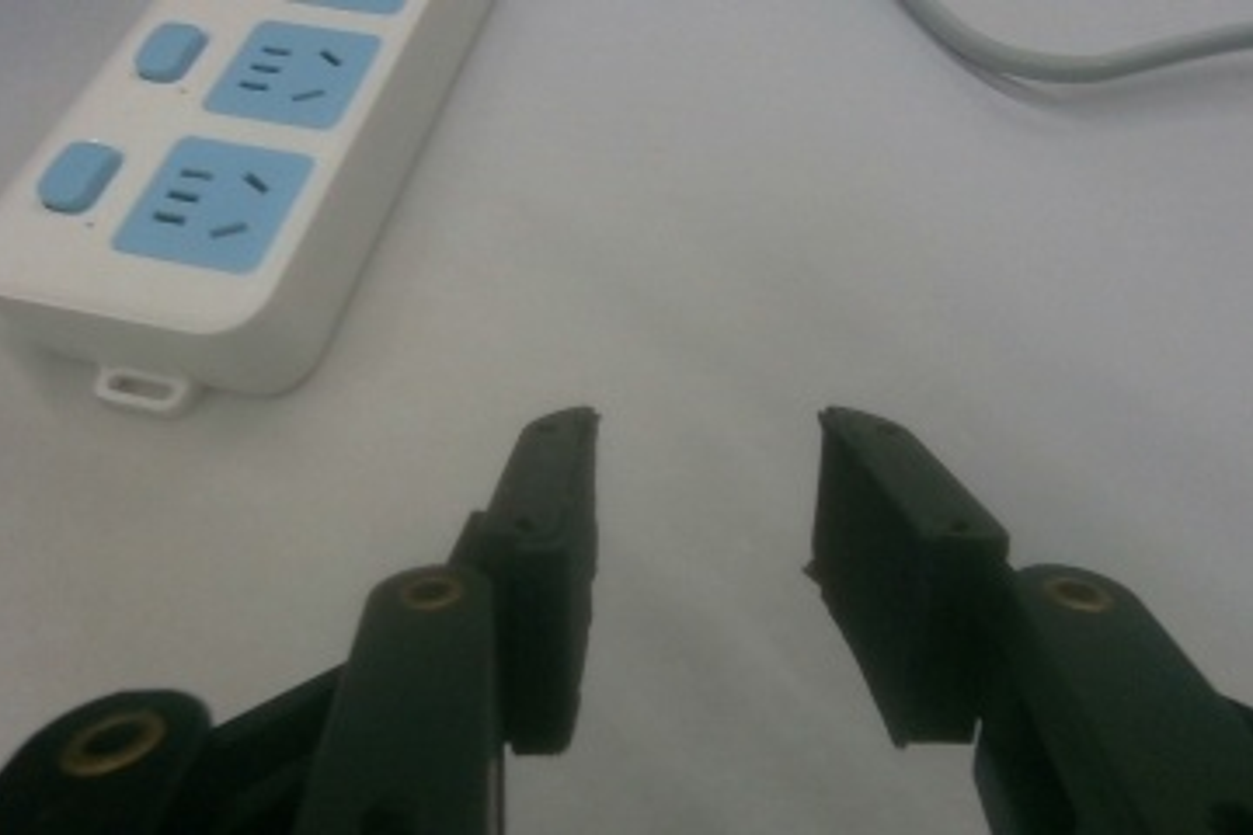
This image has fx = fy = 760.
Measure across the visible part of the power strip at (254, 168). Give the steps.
Real span ≈ 8.0 cm
Edges: (112, 58), (368, 256)
Span in pixels = √((368 − 112)² + (256 − 58)²) = 324 px
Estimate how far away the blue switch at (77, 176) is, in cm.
18.1
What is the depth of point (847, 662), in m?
0.15
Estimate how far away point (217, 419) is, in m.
0.17
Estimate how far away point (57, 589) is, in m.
0.16
